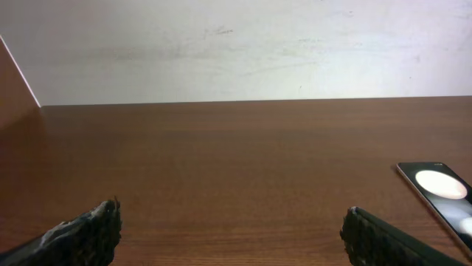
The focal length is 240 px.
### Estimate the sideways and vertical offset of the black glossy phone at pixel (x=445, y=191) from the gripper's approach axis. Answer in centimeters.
28.2 centimeters right and 13.9 centimeters down

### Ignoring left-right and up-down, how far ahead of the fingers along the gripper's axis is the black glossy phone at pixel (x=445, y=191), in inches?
Roughly 7.2 inches

